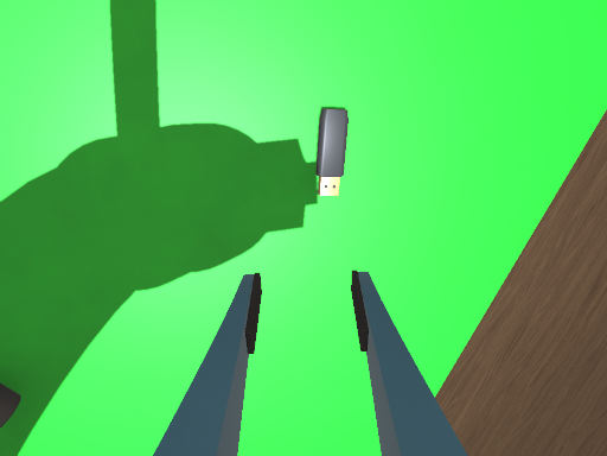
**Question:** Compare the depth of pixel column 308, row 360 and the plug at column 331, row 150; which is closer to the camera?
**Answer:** plug at column 331, row 150

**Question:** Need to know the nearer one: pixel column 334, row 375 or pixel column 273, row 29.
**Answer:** pixel column 273, row 29

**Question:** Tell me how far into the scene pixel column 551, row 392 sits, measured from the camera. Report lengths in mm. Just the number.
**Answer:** 1585

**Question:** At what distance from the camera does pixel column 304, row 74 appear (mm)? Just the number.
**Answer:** 243

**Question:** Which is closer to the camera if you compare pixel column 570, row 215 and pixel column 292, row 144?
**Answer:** pixel column 292, row 144

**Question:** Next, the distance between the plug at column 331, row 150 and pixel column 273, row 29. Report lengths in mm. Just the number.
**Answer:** 71

